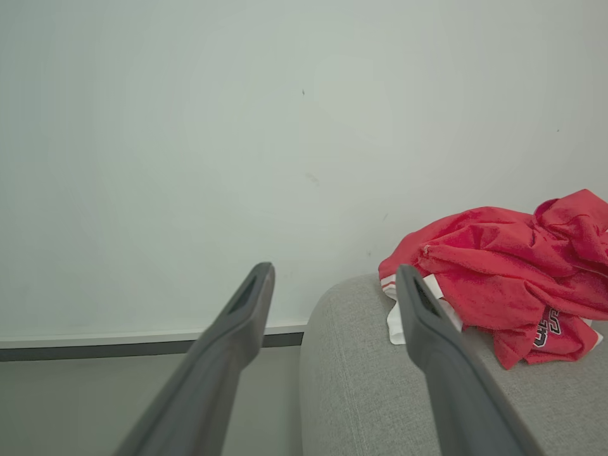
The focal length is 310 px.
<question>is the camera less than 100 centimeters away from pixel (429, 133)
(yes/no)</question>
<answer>yes</answer>
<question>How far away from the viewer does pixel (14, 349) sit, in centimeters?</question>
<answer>75.8 centimeters</answer>
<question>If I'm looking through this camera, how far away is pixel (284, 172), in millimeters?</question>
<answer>643 millimeters</answer>
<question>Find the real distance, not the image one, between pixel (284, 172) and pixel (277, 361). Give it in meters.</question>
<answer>0.454 meters</answer>
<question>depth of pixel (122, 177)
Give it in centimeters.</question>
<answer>63.6 centimeters</answer>
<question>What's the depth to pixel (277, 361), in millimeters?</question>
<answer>753 millimeters</answer>
